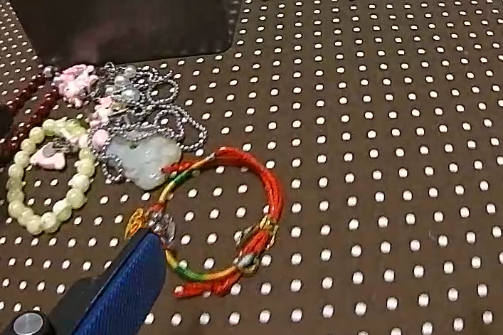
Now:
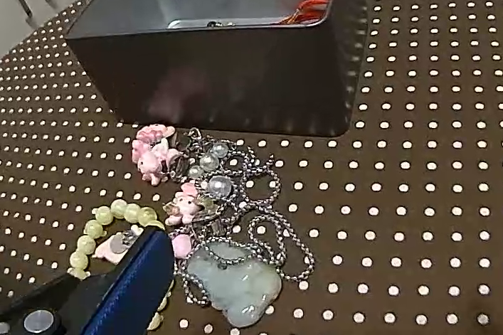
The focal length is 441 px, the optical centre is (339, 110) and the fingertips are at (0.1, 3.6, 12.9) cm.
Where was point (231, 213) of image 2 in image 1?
[140, 111]
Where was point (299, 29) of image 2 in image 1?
out of view
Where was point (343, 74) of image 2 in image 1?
[223, 0]
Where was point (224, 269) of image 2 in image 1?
[135, 147]
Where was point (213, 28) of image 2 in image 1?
out of view
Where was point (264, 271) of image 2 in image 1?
[167, 143]
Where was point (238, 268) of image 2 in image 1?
[146, 143]
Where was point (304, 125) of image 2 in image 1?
[196, 47]
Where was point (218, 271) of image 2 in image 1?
[130, 150]
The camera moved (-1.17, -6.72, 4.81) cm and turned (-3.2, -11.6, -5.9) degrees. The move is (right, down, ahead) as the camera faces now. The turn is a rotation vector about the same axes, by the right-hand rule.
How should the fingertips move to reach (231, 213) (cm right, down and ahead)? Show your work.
Match in image 1: (140, 111)
Lens distortion: large, but it mostly cancels out here
Corrected for the turn = (140, 111) rotated by (3.2, 11.6, 5.9) degrees = (241, 72)
Shift in y = 72 − 213 = -141 px
Pixels from centre = 72 − 110 = -38 px
Depth = (focal length × move down − pixels from centre × move ahead) / shift = (441 × (-6.72) − (-38) × 4.81) / (-141) = (-2963.52 − (-182.78)) / (-141) = -2780.74 / (-141) = 19.7 cm
Right of the camera ≈ -5.0 cm
Down from the camera ≈ 4.8 cm
Offset = (right, down, depth) − fingertips = (-5.0, 4.8, 19.7) − (0.1, 3.6, 12.9) = (-5.1, 1.2, 6.8) cm
Would the fingertips close on that exact spot? no
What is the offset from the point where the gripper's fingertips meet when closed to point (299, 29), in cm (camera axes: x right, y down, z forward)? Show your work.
Match in image 1: out of view, so can't triangulate
Depth by eye ≈ 16.8 cm
Right of the camera = (x − centre x) × depth / focal length = (299 − 339) × 16.8 / 441 = -1.5 cm
Down from the camera = (y − centre y) × depth / focal length = (29 − 110) × 16.8 / 441 = -3.1 cm
Offset = (right, down, depth) − fingertips = (-1.5, -3.1, 16.8) − (0.1, 3.6, 12.9) = (-1.6, -6.7, 3.9) cm
Would the fingertips close on that exact spot? no
